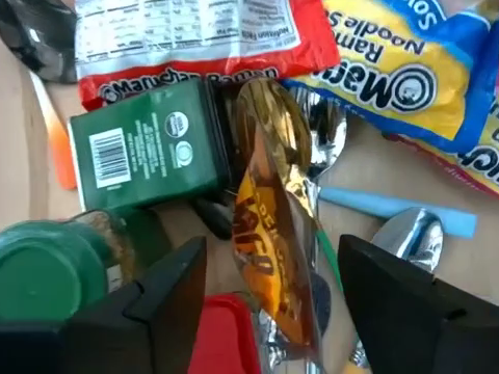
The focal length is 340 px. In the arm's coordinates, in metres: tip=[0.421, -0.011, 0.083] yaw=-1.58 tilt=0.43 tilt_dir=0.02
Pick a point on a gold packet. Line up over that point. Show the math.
Gold packet: pixel (270, 217)
Where the gripper would land: (267, 240)
Gap right in the image ≈ 0.002 m
Gap up in the image ≈ 0.010 m
Image right, in the arm's axes = (cos(yaw), sin(yaw)) = (cos(-1.58), sin(-1.58)) = (-0.009, -1.000)
Image up, in the arm's axes = (-sin(yaw), cos(yaw)) = (1.000, -0.009)
Move = gap right × image right + gap up × image up = 0.002 × (-0.009, -1.000) + 0.010 × (1.000, -0.009) = (0.010, -0.002) m
New position = tip + move = (0.421, -0.011) + (0.010, -0.002) = (0.431, -0.013) m
Length of the move = √(0.010² + (-0.002)²) = 0.010 m
Lined up before the move (within 0.02 m)? 0.010 < 0.02, so yes
